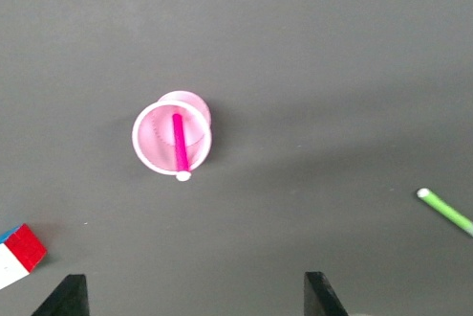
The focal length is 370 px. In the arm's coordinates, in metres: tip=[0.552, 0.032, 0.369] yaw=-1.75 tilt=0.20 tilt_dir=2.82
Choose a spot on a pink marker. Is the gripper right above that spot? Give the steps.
Pink marker: pixel (182, 168)
Going straight down, the gripper lands at: (220, 126)
Error right in the picture ≈ -0.042 m
Error up in the picture ≈ -0.027 m
Picture right, in the arm's axes = (cos(yaw), sin(yaw)) = (cos(-1.75), sin(-1.75)) = (-0.178, -0.984)
Picture up, in the arm's axes = (-sin(yaw), cos(yaw)) = (0.984, -0.178)
Move = error right × picture right + error up × picture up = -0.042 × (-0.178, -0.984) + (-0.027) × (0.984, -0.178) = (-0.019, 0.046) m
Target = tip + move = (0.552, 0.032) + (-0.019, 0.046) = (0.533, 0.078) m
Distance to move = √((-0.019)² + 0.046²) = 0.050 m
Lined up (within 0.02 m)? 0.050 ≥ 0.02, so no
